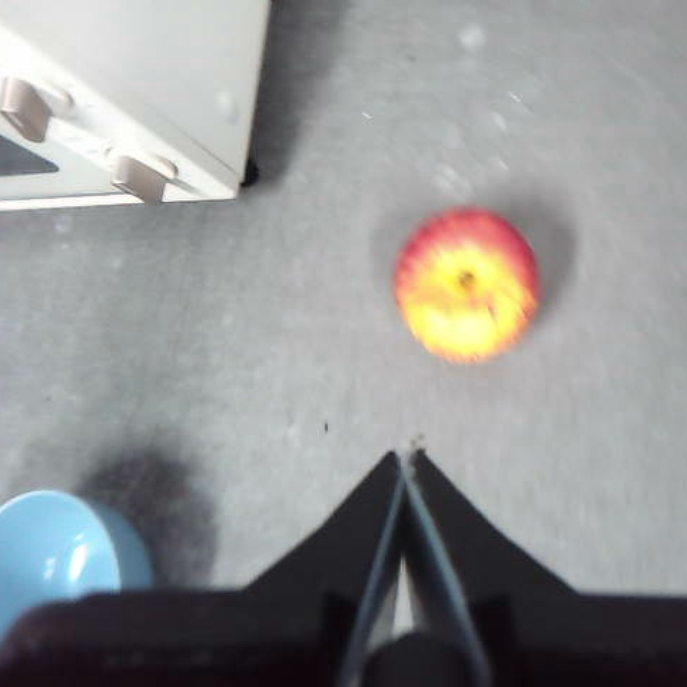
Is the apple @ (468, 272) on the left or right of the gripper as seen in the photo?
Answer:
Right
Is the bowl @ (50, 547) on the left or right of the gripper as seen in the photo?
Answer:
Left
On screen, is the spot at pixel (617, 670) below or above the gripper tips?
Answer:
Below
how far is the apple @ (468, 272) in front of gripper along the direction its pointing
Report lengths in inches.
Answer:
7.4in
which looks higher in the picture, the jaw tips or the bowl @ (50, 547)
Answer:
The jaw tips
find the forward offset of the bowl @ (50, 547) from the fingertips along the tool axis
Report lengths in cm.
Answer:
21.6cm
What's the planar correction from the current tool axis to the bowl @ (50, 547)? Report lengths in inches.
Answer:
Left by 8.7in, down by 7.6in
